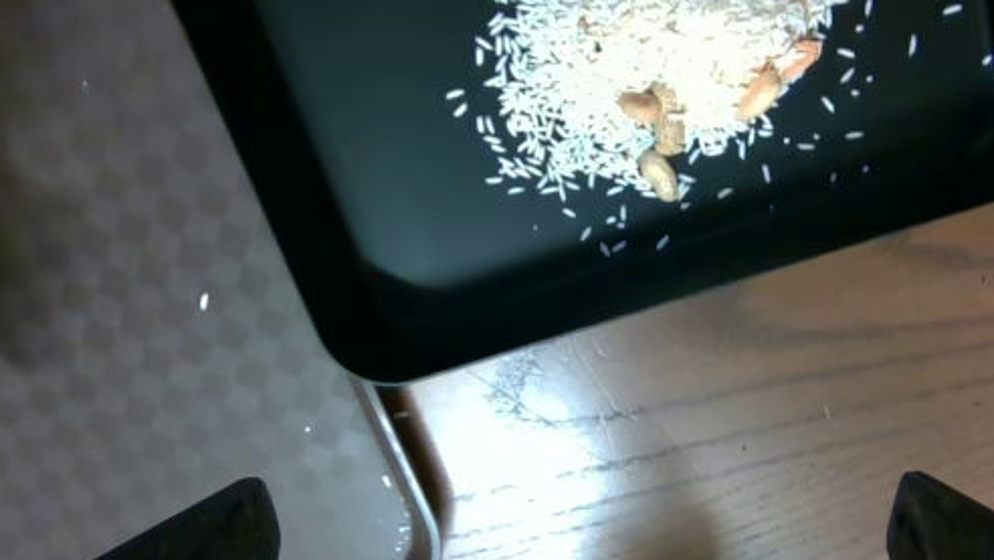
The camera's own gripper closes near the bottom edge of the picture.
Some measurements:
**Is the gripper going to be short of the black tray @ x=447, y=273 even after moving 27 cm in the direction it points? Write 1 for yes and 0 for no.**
0

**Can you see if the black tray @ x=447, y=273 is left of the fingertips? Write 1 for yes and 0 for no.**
1

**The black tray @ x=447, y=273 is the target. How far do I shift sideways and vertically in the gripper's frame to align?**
left by 4.9 cm and down by 2.9 cm

